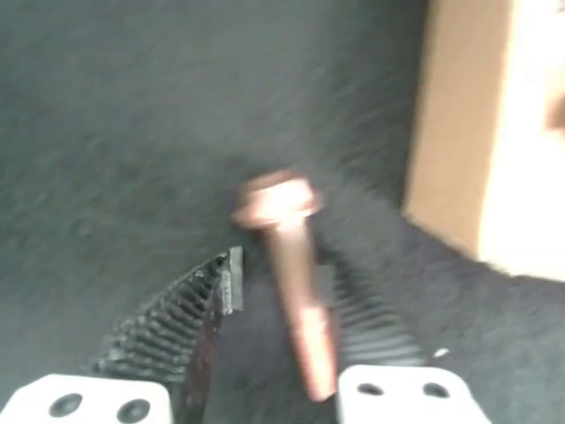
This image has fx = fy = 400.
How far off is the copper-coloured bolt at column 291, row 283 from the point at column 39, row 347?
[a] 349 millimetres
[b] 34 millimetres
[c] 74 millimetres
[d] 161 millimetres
[c] 74 millimetres
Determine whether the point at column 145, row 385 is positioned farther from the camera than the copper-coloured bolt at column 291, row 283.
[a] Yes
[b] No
[b] No
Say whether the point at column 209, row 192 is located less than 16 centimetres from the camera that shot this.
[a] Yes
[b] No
[a] Yes
